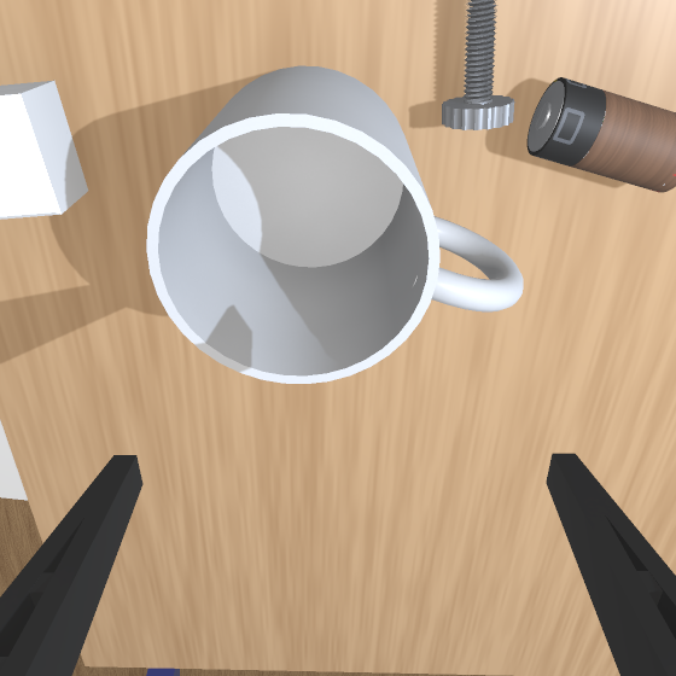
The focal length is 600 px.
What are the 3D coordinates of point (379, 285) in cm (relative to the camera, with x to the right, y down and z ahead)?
(1.4, -1.8, 20.6)

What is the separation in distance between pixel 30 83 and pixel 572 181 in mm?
199

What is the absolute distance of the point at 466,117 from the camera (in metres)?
0.20

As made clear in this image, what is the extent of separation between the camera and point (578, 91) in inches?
7.65

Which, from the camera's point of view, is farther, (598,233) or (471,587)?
(471,587)

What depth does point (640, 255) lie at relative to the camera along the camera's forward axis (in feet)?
0.81

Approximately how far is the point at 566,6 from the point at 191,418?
8.99 inches

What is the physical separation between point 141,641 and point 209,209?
1.007 feet

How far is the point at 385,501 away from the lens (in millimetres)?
320

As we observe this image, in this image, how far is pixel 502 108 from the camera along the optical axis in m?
0.20

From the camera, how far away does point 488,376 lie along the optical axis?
0.28 m

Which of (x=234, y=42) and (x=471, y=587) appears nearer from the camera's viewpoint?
(x=234, y=42)

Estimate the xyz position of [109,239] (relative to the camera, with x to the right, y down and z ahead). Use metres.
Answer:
(-0.093, -0.040, 0.244)

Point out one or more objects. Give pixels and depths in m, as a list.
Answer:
- bolt [478,77]: 0.196 m
- battery [605,135]: 0.196 m
- mug [308,234]: 0.238 m

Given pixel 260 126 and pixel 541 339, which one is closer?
pixel 260 126

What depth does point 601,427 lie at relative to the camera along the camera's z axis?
0.29m

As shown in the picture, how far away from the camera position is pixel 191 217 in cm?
19.4

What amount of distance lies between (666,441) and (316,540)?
189mm
